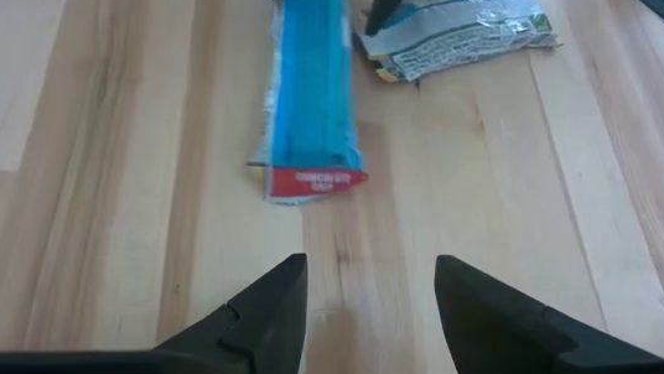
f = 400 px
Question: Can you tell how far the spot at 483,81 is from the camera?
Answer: approx. 8.2 inches

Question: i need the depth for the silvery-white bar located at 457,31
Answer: approx. 7.6 inches

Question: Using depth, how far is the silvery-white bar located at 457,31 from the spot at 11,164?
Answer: approx. 7.3 inches

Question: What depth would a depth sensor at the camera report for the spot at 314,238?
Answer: approx. 5.7 inches

